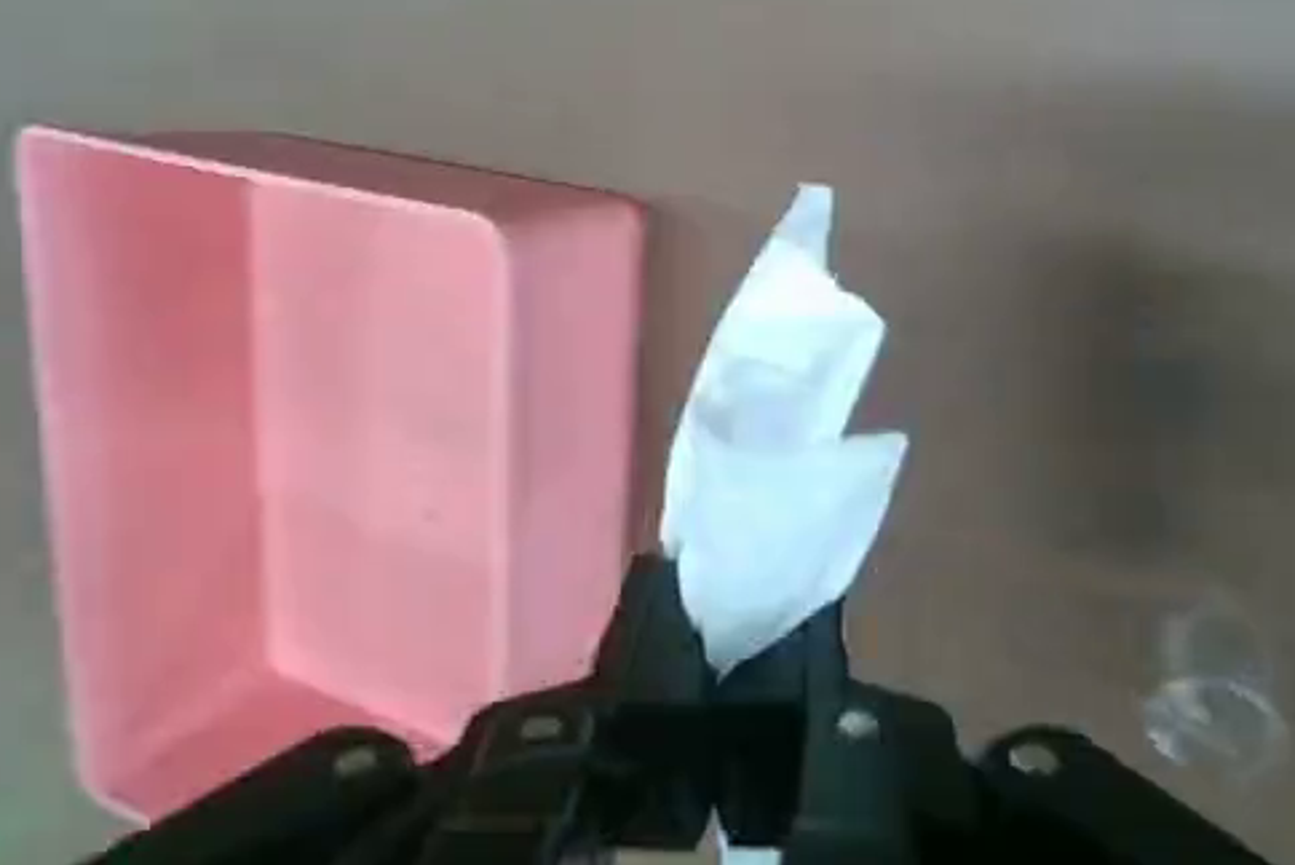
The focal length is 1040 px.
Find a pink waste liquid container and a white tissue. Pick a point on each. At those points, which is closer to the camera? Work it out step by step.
Pink waste liquid container: at (338, 373), depth ≈ 51.0 cm
White tissue: at (777, 499), depth ≈ 13.6 cm
Comparison: 13.6 < 51.0
Answer: white tissue
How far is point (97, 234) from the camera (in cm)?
44.2
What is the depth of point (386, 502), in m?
0.515
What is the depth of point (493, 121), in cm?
44.7
